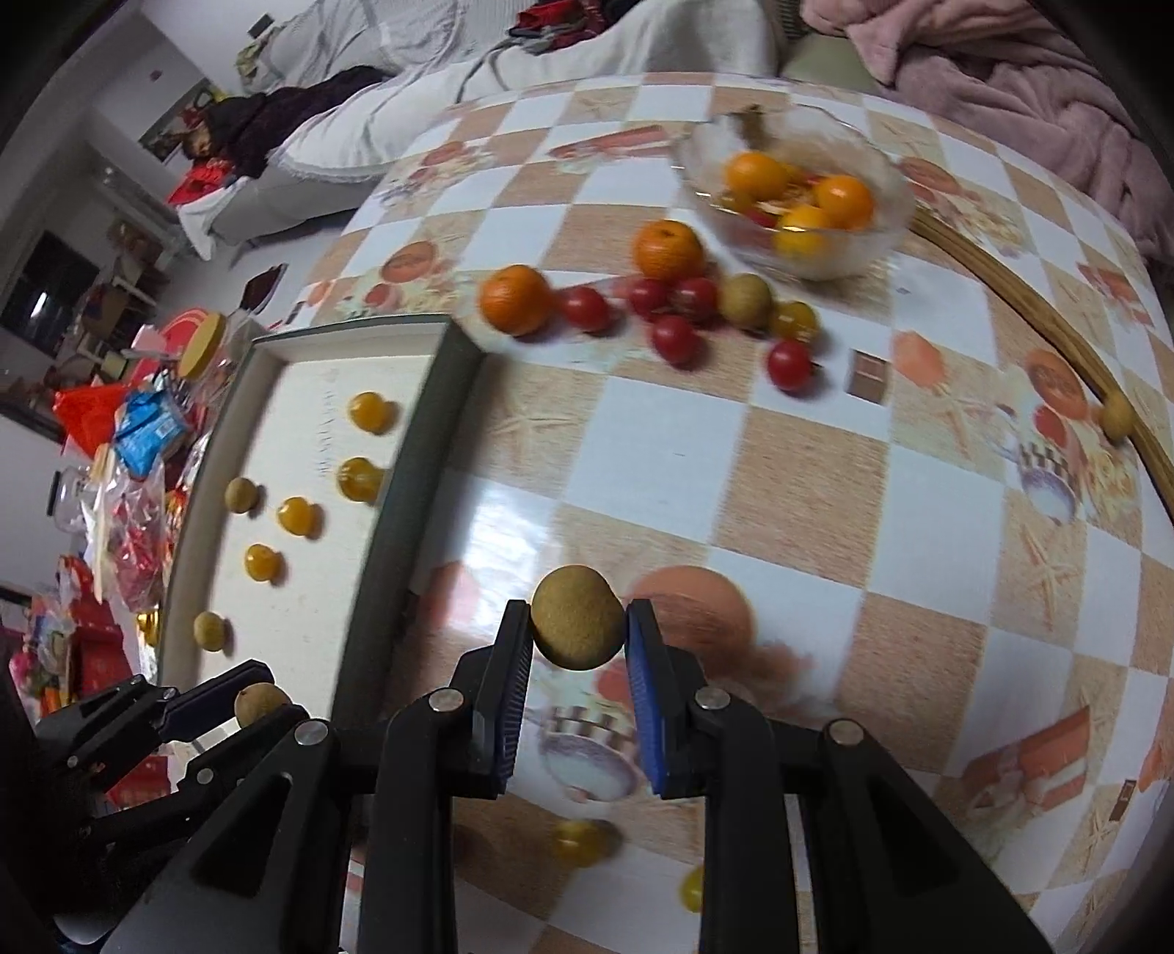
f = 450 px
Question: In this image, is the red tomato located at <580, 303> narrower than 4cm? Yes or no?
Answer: yes

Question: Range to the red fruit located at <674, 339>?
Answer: about 18.3cm

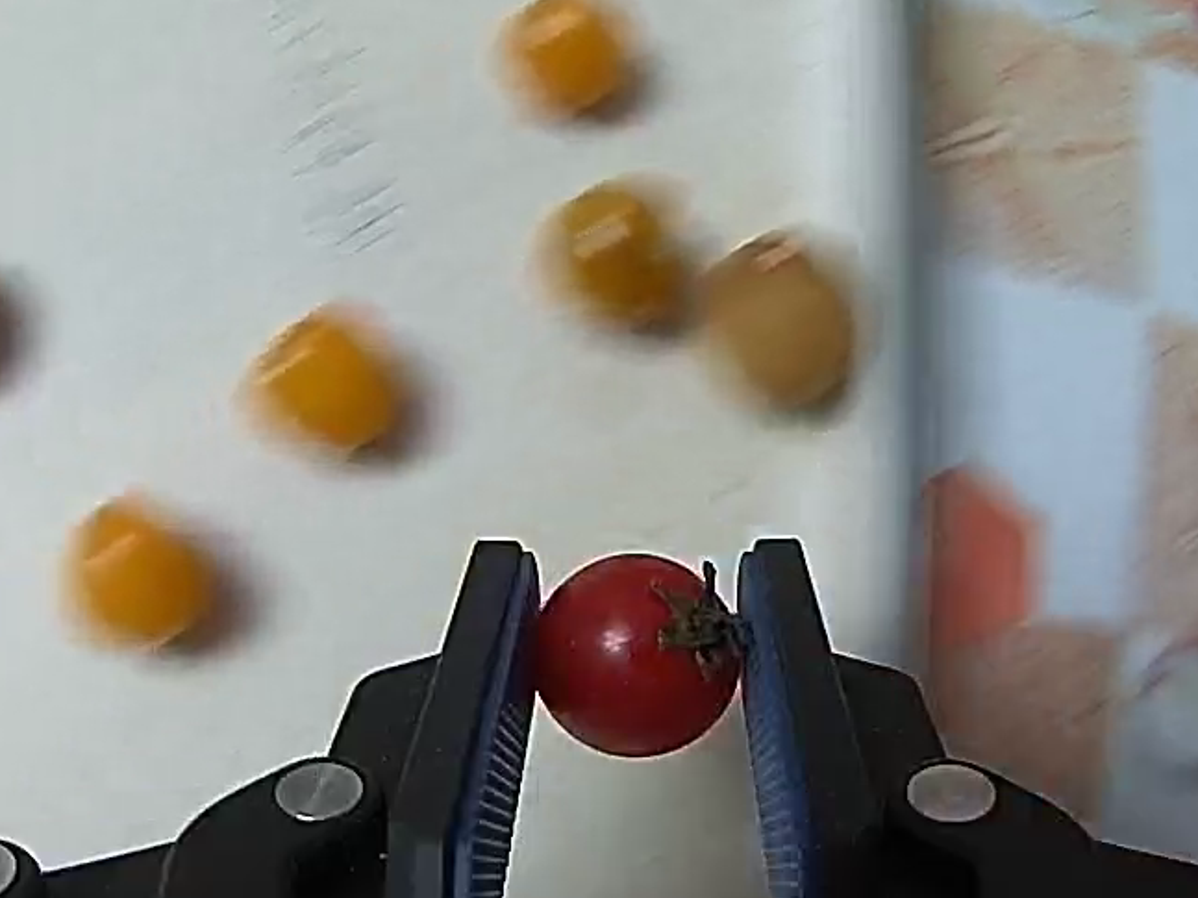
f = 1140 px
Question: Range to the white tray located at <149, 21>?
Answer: about 20.3cm

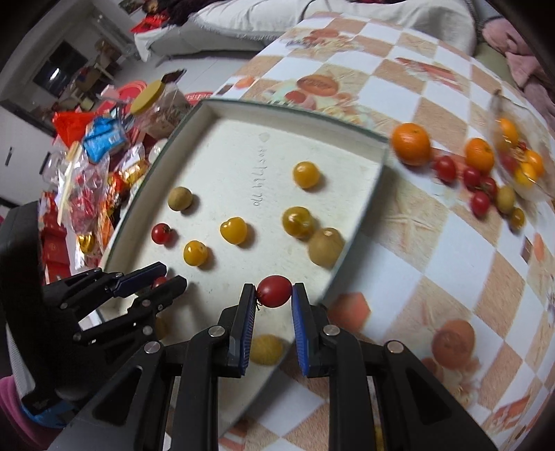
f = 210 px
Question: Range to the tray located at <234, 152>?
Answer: about 20.5cm

